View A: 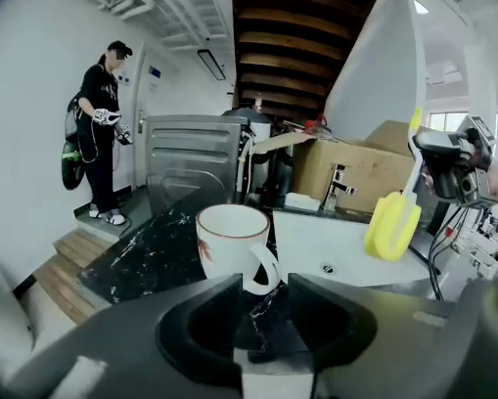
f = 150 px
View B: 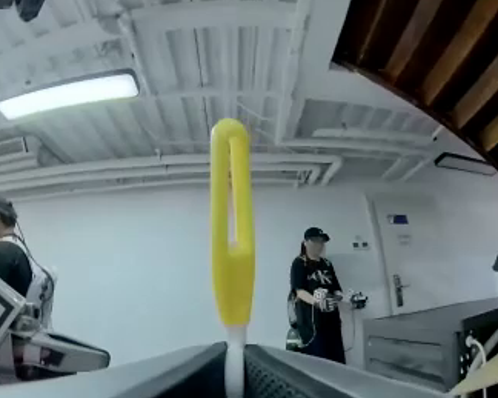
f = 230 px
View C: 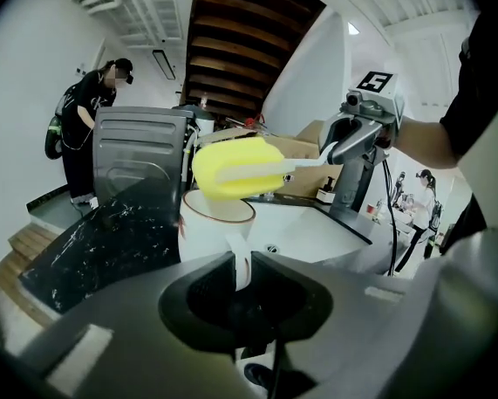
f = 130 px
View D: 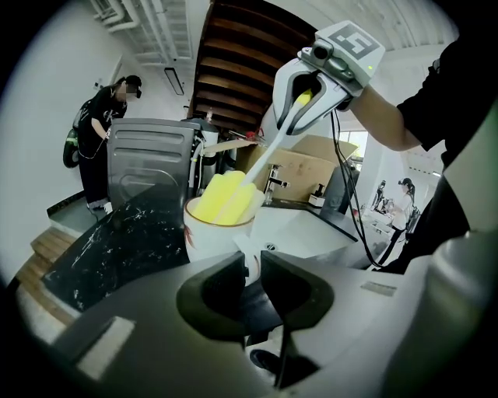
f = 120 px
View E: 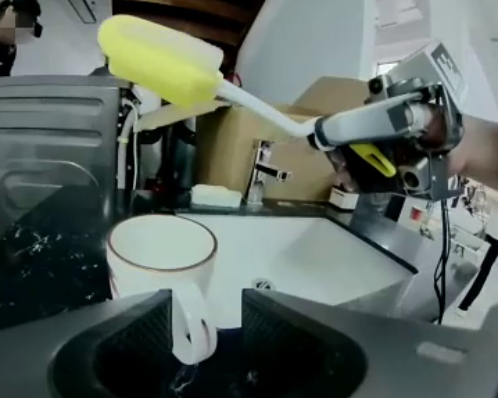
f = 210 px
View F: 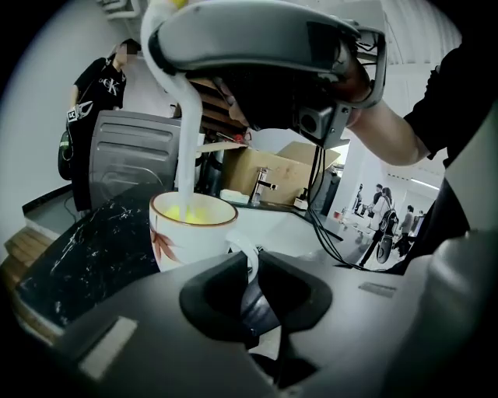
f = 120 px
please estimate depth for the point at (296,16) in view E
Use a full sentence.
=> The z-distance from the camera to the point at (296,16) in view E is 1264 millimeters.
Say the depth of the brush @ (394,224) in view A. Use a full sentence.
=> The brush @ (394,224) in view A has a depth from the camera of 126 millimeters.
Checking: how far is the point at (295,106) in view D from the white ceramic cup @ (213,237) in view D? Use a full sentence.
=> The distance separating the point at (295,106) in view D and the white ceramic cup @ (213,237) in view D is roughly 178 millimeters.
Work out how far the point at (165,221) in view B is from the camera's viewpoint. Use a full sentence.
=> The estimated depth of the point at (165,221) in view B from the camera is 2273 millimeters.
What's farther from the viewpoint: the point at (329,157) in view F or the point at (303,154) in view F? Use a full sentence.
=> Between the point at (329,157) in view F and the point at (303,154) in view F, the one lying at greater depth is the point at (303,154) in view F.
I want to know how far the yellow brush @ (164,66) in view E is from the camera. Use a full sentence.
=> The yellow brush @ (164,66) in view E appears at a camera distance of 109 millimeters.
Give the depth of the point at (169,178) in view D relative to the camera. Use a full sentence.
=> Relative to the camera, the point at (169,178) in view D sits at a depth of 535 millimeters.
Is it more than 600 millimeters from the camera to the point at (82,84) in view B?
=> Yep.
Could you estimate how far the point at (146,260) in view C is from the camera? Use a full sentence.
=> From where the picture was taken, the point at (146,260) in view C is about 139 millimeters away.
